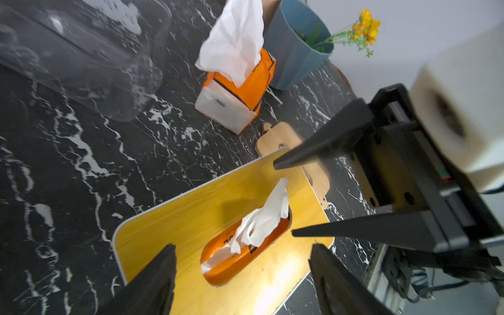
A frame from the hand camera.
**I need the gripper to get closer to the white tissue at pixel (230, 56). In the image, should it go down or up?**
up

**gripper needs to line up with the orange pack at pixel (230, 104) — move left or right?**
left

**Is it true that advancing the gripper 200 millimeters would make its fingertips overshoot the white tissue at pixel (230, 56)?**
no

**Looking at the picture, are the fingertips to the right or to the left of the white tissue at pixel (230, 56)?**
right

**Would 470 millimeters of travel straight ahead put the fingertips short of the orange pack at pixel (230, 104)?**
no

